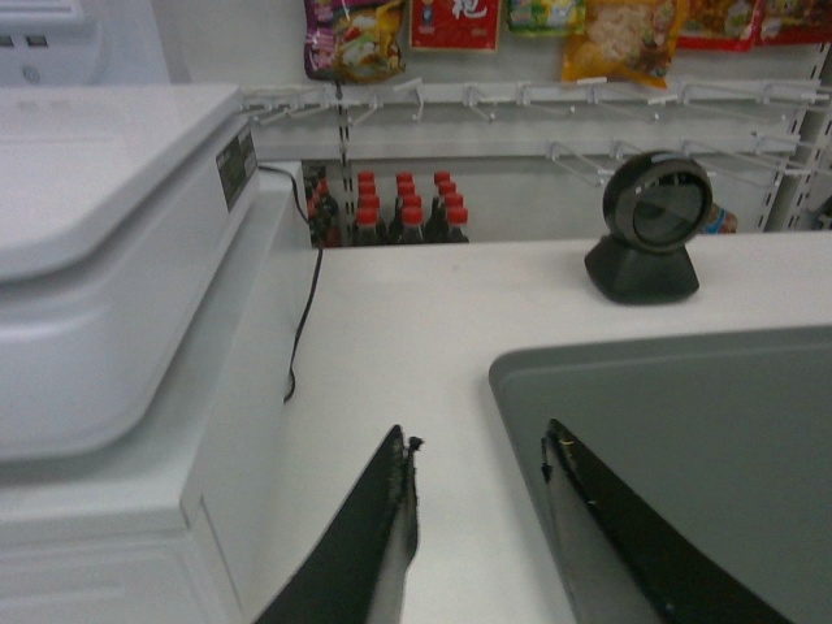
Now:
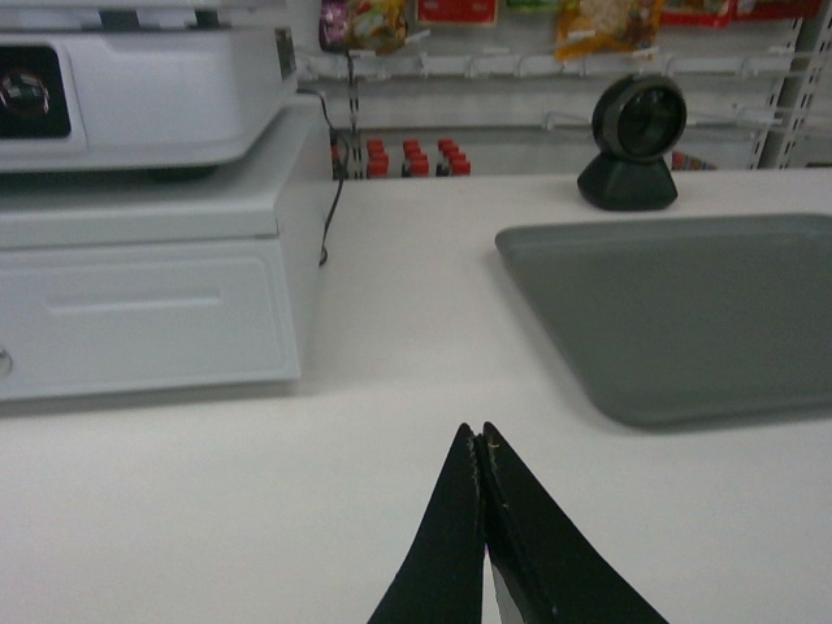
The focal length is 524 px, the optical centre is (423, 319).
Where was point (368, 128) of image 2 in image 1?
[359, 158]
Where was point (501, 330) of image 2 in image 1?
[492, 523]
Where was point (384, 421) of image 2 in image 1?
out of view
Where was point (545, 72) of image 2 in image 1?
[550, 99]
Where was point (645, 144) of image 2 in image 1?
[663, 233]
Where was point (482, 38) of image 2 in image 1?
[483, 64]
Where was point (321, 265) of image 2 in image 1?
[287, 402]
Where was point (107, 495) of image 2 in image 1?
out of view
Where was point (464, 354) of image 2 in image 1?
[446, 569]
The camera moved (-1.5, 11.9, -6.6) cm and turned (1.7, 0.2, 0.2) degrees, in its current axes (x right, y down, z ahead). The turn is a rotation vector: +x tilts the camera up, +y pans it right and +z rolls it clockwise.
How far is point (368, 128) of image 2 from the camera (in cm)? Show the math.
Same point in image 1: (359, 158)
Lens distortion: small
Corrected for the turn = (359, 158) rotated by (-1.7, -0.2, -0.2) degrees = (357, 175)
Shift in y = 175 - 128 = 47 px
Pixels from centre = 175 - 319 = -144 px
Depth = (focal length * move down - pixels from centre * move ahead) / shift = (524 * 11.9 - (-144) * (-6.6)) / 47 = (6235.6 - 950.4) / 47 = 5285.2 / 47 = 112.5 cm
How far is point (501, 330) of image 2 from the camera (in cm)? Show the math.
Same point in image 1: (492, 523)
Lens distortion: small
Corrected for the turn = (492, 523) rotated by (-1.7, -0.2, -0.2) degrees = (492, 541)
Shift in y = 541 - 330 = 211 px
Pixels from centre = 541 - 319 = 222 px
Depth = (focal length * move down - pixels from centre * move ahead) / shift = (524 * 11.9 - 222 * (-6.6)) / 211 = (6235.6 - (-1465.2)) / 211 = 7700.8 / 211 = 36.5 cm
